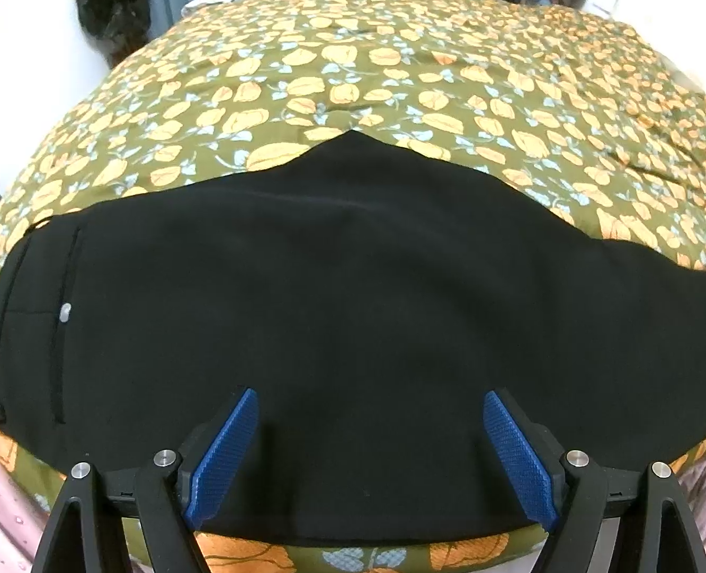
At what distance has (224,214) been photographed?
7.83 inches

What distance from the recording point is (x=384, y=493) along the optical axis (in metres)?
0.13

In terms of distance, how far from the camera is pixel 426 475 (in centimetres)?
13.4

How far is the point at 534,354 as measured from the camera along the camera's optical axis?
162 millimetres

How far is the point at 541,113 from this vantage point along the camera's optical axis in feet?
1.14

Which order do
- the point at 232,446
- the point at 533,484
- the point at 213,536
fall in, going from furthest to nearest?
the point at 213,536, the point at 232,446, the point at 533,484

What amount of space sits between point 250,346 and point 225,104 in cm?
30.3

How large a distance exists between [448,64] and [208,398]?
18.66 inches

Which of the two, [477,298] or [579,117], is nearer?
[477,298]

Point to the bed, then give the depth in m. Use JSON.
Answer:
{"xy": [373, 74], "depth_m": 0.347}

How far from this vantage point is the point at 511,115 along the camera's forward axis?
1.100ft

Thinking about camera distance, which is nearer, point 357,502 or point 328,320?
point 357,502

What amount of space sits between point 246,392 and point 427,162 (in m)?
0.18

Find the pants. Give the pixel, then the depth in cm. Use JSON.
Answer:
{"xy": [320, 291], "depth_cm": 17.5}

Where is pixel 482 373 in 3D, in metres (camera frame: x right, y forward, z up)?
(0.067, 0.157, -0.045)

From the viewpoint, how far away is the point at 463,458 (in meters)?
0.14

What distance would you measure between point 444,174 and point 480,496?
0.632 ft

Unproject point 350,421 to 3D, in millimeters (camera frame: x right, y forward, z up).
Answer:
(-1, 145, -63)

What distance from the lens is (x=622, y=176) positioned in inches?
11.83
